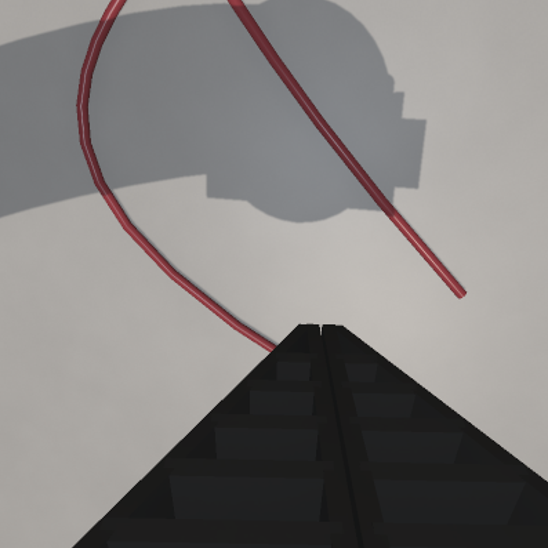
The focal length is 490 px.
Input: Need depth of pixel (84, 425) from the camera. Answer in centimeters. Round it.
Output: 25 cm
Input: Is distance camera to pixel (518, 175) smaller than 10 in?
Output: Yes
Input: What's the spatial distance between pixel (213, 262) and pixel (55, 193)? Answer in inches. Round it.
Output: 3 in
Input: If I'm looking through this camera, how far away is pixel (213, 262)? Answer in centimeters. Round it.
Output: 22 cm
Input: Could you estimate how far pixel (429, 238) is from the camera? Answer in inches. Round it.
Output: 8 in
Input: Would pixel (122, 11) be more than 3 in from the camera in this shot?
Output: Yes
